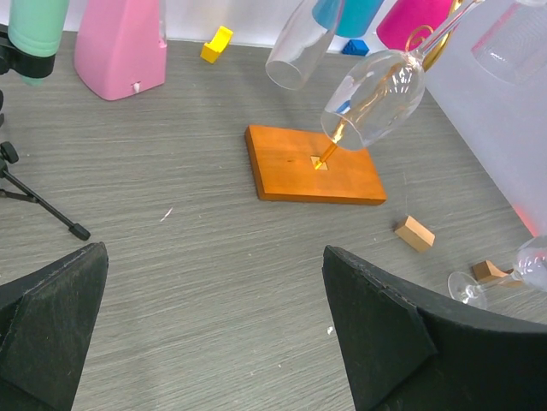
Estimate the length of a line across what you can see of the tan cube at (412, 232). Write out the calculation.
Real size ≈ 5.6 cm
Edges: (400, 223), (431, 246)
Size in the image = √((431 - 400)² + (246 - 223)²) = 39 px
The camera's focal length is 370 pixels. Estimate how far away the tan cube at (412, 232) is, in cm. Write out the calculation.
Depth = focal length · real size / size in the image = 370 · 5.6 / 39 = 53.1 cm
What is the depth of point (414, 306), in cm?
8.2
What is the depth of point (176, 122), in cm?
53.3
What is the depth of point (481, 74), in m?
0.750
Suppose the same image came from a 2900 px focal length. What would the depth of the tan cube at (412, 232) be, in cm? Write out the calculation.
Depth = focal length · real size / size in the image = 2900 · 5.6 / 39 = 416.4 cm
